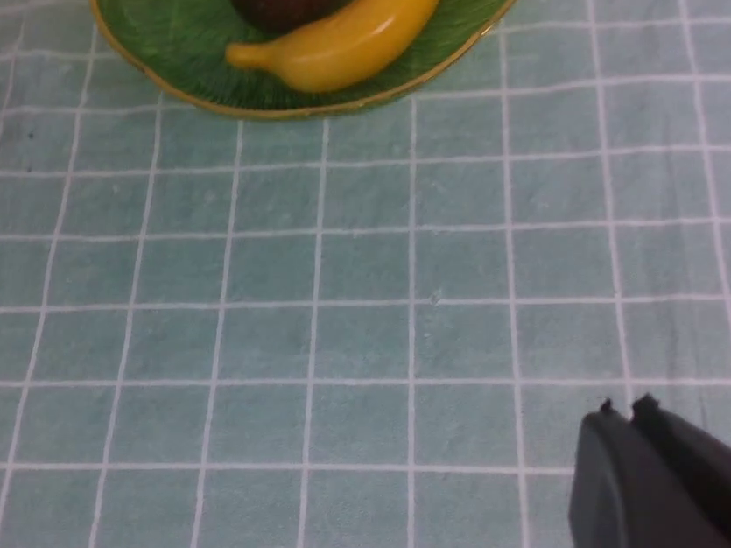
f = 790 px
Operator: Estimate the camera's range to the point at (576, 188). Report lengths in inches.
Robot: Around 16.0in
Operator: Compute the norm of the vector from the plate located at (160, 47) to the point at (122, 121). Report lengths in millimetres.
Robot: Around 49mm
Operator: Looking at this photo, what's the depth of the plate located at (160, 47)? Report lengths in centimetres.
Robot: Around 45.8cm
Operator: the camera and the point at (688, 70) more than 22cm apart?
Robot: Yes
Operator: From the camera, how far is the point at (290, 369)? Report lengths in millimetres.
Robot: Around 380mm
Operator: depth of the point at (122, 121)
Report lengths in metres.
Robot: Around 0.452m
